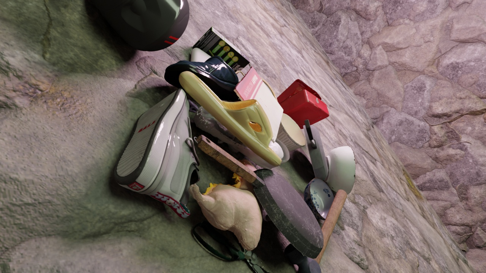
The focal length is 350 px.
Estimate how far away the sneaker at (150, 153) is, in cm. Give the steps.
Edge pixels: (180, 88), (180, 217)
Real size across the line of sight: about 21.9 cm
Size in the image = 217 - 88 = 129 px
Depth = focal length * real size / size in the image = 350 * 21.9 / 129 = 59.4 cm
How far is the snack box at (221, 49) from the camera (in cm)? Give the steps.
Edge pixels: (203, 35), (243, 68)
Real size across the line of sight: about 15.0 cm
Size in the image = sqrt((243 - 203)^2 + (68 - 35)^2) = 52 px
Depth = focal length * real size / size in the image = 350 * 15.0 / 52 = 101.0 cm
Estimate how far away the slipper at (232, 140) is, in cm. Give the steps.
Edge pixels: (193, 119), (287, 160)
Real size across the line of sight: about 23.2 cm
Size in the image = sqrt((287 - 193)^2 + (160 - 119)^2) = 103 px
Depth = focal length * real size / size in the image = 350 * 23.2 / 103 = 78.8 cm
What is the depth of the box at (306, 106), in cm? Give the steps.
Edge pixels: (291, 84), (324, 118)
Real size across the line of sight: about 16.4 cm
Size in the image = sqrt((324 - 291)^2 + (118 - 84)^2) = 47 px
Depth = focal length * real size / size in the image = 350 * 16.4 / 47 = 122.1 cm
